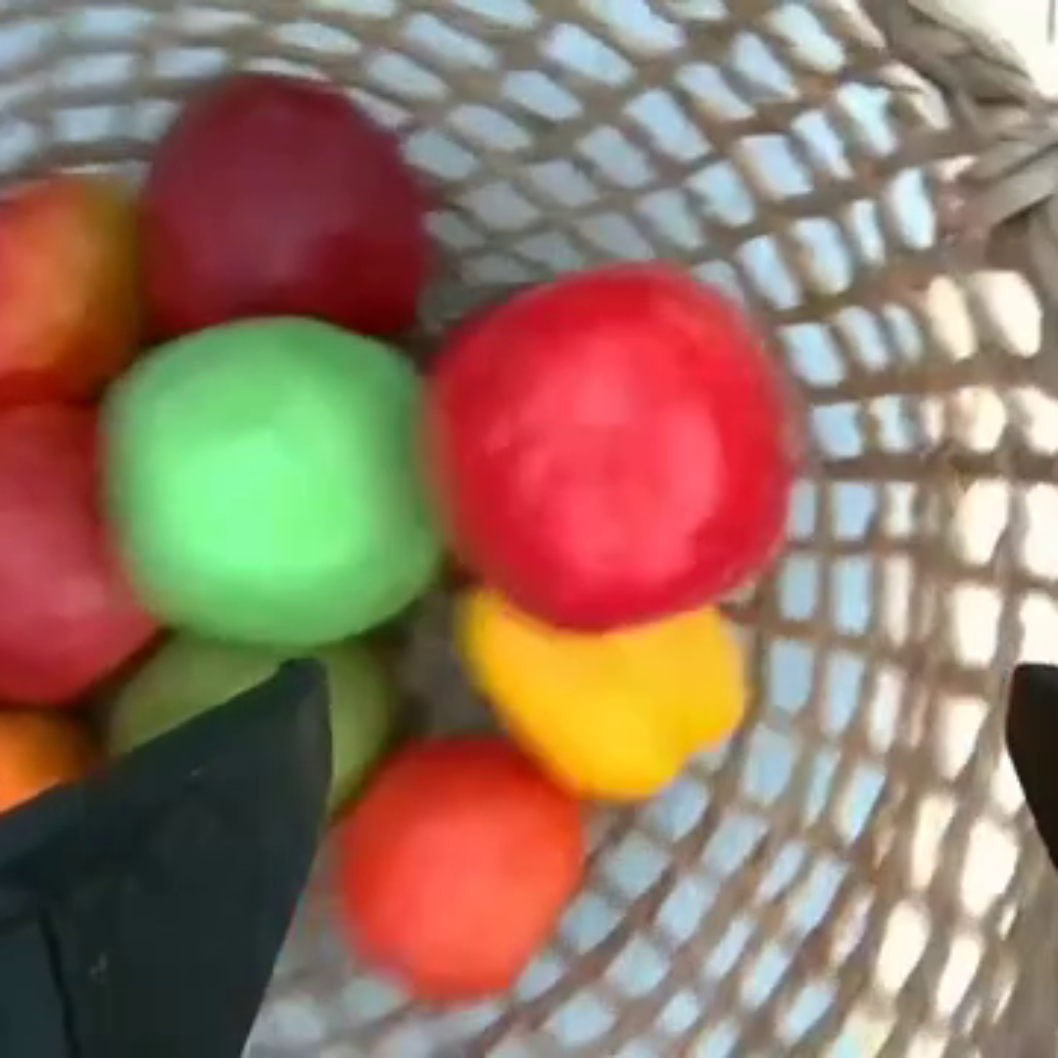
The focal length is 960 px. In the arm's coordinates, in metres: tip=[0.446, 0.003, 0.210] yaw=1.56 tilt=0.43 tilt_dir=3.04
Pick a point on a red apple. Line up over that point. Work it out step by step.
Red apple: at (609, 442)
Going straight down, the gripper lands at: (618, 648)
Gap right in the image ~ -0.005 m
Gap up in the image ~ 0.042 m
Image right, in the arm's axes = (cos(yaw), sin(yaw)) = (cos(1.56), sin(1.56)) = (0.011, 1.000)
Image up, in the arm's axes = (-sin(yaw), cos(yaw)) = (-1.000, 0.011)
Move = gap right * image right + gap up * image up = -0.005 * (0.011, 1.000) + 0.042 * (-1.000, 0.011) = (-0.042, -0.005) m
New position = tip + move = (0.446, 0.003) + (-0.042, -0.005) = (0.404, -0.002) m
Distance to move = sqrt((-0.042)**2 + (-0.005)**2) = 0.042 m
Already lined up (within 0.02 m)? 0.042 >= 0.02, so no
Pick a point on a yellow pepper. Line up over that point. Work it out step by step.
Yellow pepper: at (603, 692)
Going straight down, the gripper lands at: (618, 648)
Gap right in the image ~ -0.004 m
Gap up in the image ~ -0.011 m
Image right, in the arm's axes = (cos(yaw), sin(yaw)) = (cos(1.56), sin(1.56)) = (0.011, 1.000)
Image up, in the arm's axes = (-sin(yaw), cos(yaw)) = (-1.000, 0.011)
Move = gap right * image right + gap up * image up = -0.004 * (0.011, 1.000) + (-0.011) * (-1.000, 0.011) = (0.011, -0.004) m
New position = tip + move = (0.446, 0.003) + (0.011, -0.004) = (0.457, -0.001) m
Distance to move = sqrt(0.011**2 + (-0.004)**2) = 0.012 m
Already lined up (within 0.02 m)? 0.012 < 0.02, so yes
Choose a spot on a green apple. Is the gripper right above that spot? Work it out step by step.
Green apple: at (265, 483)
Going straight down, the gripper lands at: (618, 648)
Gap right in the image ~ -0.075 m
Gap up in the image ~ 0.036 m
Image right, in the arm's axes = (cos(yaw), sin(yaw)) = (cos(1.56), sin(1.56)) = (0.011, 1.000)
Image up, in the arm's axes = (-sin(yaw), cos(yaw)) = (-1.000, 0.011)
Move = gap right * image right + gap up * image up = -0.075 * (0.011, 1.000) + 0.036 * (-1.000, 0.011) = (-0.037, -0.075) m
New position = tip + move = (0.446, 0.003) + (-0.037, -0.075) = (0.409, -0.072) m
Distance to move = sqrt((-0.037)**2 + (-0.075)**2) = 0.084 m
Lined up (within 0.02 m)? 0.084 >= 0.02, so no
